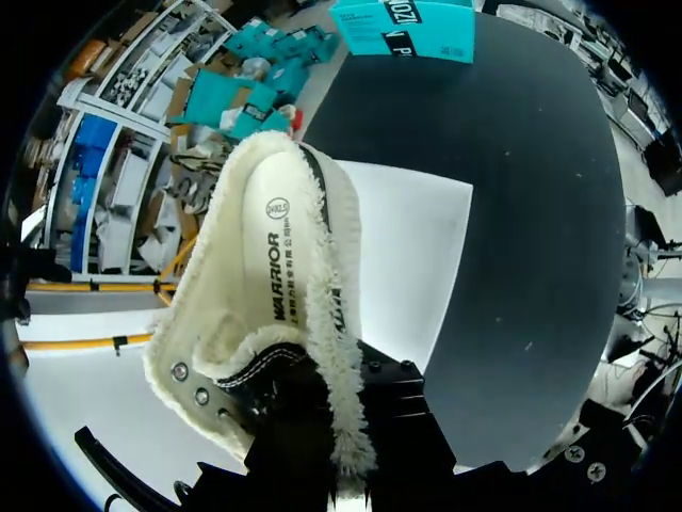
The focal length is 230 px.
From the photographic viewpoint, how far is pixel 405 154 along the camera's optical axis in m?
0.329

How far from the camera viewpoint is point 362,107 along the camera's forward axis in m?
0.361

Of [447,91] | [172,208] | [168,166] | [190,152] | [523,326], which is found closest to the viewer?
[523,326]

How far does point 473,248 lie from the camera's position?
28.7cm

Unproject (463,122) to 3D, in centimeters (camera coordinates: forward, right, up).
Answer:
(29.5, 19.8, 24.1)

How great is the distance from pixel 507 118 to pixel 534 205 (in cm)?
16.9

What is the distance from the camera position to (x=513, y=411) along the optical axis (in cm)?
23.5

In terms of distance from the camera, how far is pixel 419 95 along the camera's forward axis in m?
0.323

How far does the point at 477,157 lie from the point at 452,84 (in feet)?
0.584

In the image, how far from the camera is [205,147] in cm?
118.9

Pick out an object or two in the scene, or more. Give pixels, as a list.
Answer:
- white block [410,257]
- shoebox [410,26]

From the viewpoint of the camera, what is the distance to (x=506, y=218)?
0.885 ft

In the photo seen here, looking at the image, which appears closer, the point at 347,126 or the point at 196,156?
the point at 347,126

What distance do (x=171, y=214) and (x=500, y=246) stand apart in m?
2.101

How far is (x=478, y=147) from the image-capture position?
0.287 meters

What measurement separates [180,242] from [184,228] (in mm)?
215

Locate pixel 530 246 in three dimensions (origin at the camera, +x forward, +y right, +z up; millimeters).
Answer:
(254, 271, 23)

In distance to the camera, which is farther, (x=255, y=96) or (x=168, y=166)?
(x=168, y=166)
